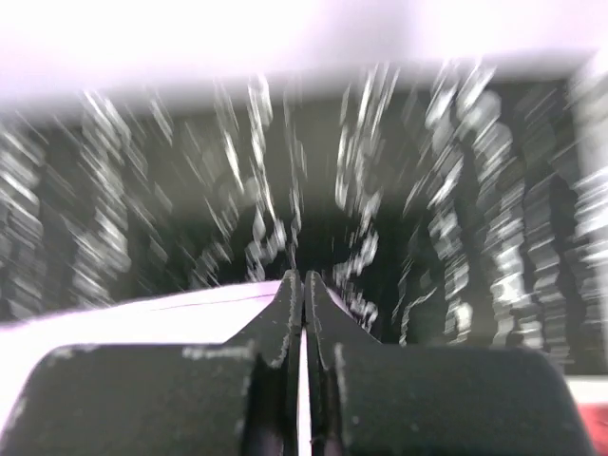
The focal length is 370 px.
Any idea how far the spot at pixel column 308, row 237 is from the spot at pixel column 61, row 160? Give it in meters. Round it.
0.35 meters
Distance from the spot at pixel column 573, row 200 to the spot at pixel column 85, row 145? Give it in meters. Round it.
0.59 meters
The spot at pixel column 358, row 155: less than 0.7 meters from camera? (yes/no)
yes
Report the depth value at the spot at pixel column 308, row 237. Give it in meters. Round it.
0.43 meters
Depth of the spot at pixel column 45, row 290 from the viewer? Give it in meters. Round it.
0.48 meters
